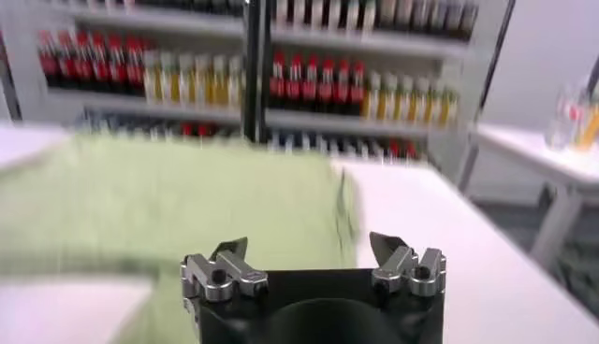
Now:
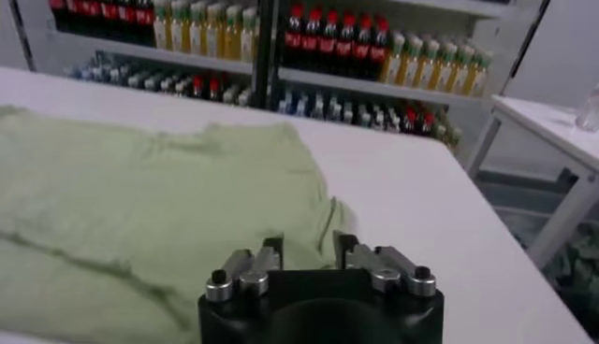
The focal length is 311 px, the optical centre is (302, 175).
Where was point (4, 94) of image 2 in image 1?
out of view
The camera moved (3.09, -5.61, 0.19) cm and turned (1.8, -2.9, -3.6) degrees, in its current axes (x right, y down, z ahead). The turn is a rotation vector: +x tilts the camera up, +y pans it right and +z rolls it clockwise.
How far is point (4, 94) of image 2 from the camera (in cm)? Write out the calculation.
Same point in image 1: out of view, so can't triangulate
Depth by eye ~ 57.1 cm
